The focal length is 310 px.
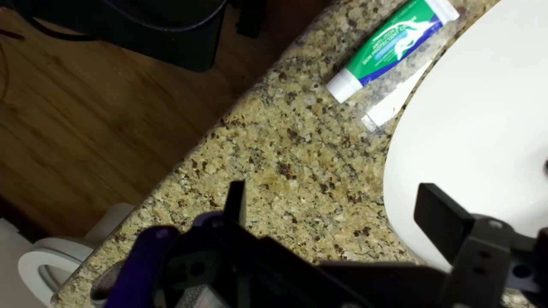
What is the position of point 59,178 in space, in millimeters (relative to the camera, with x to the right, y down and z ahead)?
(-1014, 107, 1487)

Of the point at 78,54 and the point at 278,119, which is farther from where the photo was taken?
the point at 78,54

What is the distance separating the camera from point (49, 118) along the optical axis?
1.36 meters

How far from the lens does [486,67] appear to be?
0.28m

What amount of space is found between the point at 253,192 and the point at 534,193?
0.976 ft

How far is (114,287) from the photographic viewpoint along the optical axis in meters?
0.08

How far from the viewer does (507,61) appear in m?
0.28

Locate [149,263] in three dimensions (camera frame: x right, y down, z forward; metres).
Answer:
(-0.037, 0.032, 0.092)

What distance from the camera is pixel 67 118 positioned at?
1.35 metres

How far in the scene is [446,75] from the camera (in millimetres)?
292

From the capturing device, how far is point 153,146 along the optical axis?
132.5 cm

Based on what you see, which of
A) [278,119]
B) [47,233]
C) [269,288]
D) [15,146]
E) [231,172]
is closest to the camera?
[269,288]

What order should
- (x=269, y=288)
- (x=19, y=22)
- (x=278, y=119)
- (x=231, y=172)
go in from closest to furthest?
(x=269, y=288)
(x=278, y=119)
(x=231, y=172)
(x=19, y=22)

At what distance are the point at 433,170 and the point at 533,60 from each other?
129 millimetres

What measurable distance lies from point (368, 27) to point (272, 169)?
0.567ft

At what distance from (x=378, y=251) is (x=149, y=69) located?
3.633ft

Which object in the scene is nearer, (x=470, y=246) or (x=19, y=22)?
(x=470, y=246)

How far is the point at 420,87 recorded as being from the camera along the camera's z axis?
0.984 feet

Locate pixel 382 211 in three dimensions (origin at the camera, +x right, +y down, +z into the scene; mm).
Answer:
(123, 63, 358)

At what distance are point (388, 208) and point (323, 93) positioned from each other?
15.2 centimetres

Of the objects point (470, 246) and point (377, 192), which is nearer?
point (470, 246)

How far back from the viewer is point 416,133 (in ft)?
1.05
